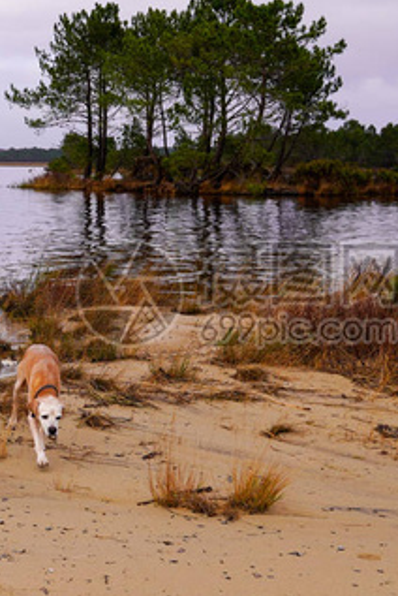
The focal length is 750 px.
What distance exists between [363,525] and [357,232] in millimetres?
25833

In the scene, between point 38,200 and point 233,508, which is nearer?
point 233,508

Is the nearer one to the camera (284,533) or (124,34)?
(284,533)

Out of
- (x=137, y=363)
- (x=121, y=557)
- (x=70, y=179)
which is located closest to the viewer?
(x=121, y=557)

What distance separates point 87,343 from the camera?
33.7 feet

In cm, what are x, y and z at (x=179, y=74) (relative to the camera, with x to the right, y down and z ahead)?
(-125, -1447, 4857)

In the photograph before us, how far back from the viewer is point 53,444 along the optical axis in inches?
245

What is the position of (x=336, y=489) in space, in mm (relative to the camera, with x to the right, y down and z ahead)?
(1041, 1441, 5606)

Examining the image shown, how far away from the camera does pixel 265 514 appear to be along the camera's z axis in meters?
5.11

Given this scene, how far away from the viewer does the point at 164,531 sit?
473 centimetres

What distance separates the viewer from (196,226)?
103 ft

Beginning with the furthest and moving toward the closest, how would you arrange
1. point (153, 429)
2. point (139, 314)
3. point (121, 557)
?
point (139, 314)
point (153, 429)
point (121, 557)

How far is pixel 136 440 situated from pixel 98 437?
0.33 m

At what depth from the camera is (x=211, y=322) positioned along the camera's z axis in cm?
1198

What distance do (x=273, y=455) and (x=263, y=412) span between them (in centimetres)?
124

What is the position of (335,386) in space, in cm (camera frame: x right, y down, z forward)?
(158, 102, 860)

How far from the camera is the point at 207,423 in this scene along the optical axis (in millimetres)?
7084

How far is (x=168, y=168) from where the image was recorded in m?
52.6

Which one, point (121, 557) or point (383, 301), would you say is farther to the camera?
point (383, 301)

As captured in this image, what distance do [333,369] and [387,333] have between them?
3.09ft

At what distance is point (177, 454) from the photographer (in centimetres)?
623

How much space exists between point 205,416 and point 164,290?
8.78 meters

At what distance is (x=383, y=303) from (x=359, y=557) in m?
6.07
